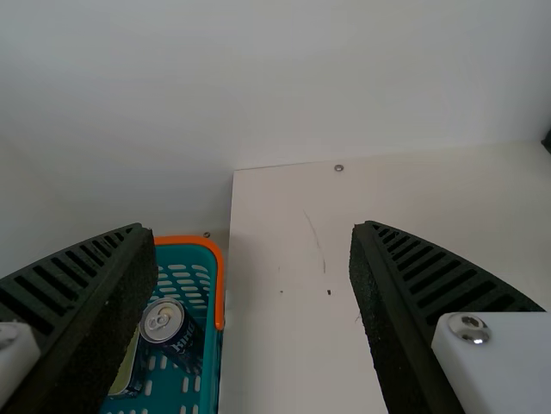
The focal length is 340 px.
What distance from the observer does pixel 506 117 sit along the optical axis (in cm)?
48.3

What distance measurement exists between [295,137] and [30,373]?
1.527 feet

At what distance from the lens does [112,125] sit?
480mm

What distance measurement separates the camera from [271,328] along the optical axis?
0.387 metres

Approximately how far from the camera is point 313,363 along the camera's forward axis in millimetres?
359

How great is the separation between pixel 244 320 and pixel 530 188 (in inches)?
16.78

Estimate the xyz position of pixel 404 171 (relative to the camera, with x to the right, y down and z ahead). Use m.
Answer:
(0.195, -0.046, 0.507)

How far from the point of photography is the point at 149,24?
0.381 meters

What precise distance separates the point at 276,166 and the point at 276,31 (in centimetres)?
21.0

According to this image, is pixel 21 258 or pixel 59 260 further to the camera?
pixel 21 258

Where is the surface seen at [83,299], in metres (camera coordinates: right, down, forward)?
(-0.046, 0.024, 0.080)

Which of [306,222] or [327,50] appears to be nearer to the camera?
[327,50]

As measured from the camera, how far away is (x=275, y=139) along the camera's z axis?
19.92 inches

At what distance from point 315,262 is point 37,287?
372 millimetres

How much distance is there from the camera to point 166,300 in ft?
1.349

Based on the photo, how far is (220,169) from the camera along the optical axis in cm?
54.9

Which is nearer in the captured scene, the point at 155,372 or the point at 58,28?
the point at 58,28
